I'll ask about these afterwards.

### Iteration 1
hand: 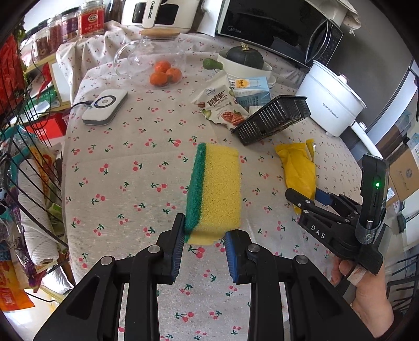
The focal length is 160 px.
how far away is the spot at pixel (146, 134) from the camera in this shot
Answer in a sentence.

It's 22.1 cm away.


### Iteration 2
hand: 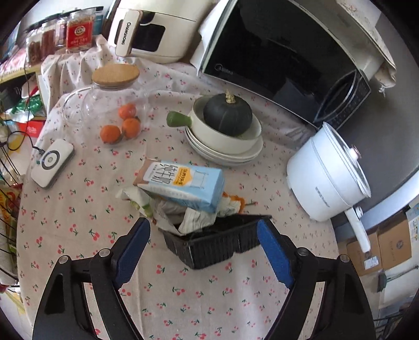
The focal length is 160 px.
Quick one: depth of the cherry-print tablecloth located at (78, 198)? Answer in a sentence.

It's roughly 19.0 cm from the lens.


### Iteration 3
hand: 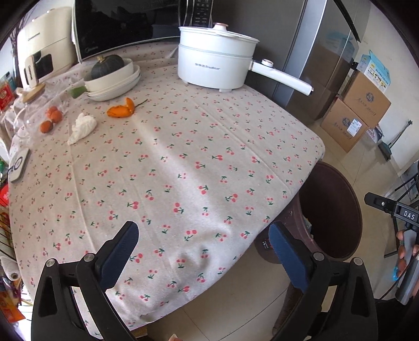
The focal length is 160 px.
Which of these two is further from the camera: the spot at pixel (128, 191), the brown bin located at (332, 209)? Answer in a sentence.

I think the brown bin located at (332, 209).

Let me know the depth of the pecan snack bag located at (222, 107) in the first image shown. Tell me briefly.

Depth: 25.1 cm.

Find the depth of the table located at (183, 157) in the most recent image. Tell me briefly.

Roughly 25.2 cm.

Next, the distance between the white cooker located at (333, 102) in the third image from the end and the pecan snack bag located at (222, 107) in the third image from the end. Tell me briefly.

Somewhere around 35.4 cm.

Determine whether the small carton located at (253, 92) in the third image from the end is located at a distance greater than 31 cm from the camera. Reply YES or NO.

NO.

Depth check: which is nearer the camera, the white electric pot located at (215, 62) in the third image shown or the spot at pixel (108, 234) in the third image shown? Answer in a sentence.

Pretty sure it's the spot at pixel (108, 234) in the third image shown.

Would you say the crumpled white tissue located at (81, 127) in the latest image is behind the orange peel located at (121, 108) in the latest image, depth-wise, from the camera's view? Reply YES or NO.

NO.

